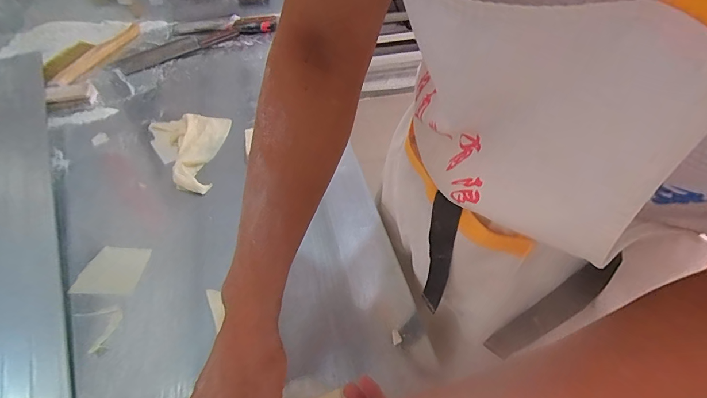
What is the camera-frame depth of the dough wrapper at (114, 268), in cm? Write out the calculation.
Edge pixels: (68, 292), (151, 250)
Real size parallel to the image plane ≈ 13.6 cm
Apparent size = sqrt((151 - 68)^2 + (292 - 250)^2) = 93 px
Focal length ≈ 360 px
Distance = focal length * real size / apparent size = 360 * 13.6 / 93 = 52.6 cm
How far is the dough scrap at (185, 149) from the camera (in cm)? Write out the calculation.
Edge pixels: (148, 128), (231, 128)
Real size parallel to the image plane ≈ 15.9 cm
Apparent size = 231 - 148 = 83 px
Distance = focal length * real size / apparent size = 360 * 15.9 / 83 = 69.0 cm
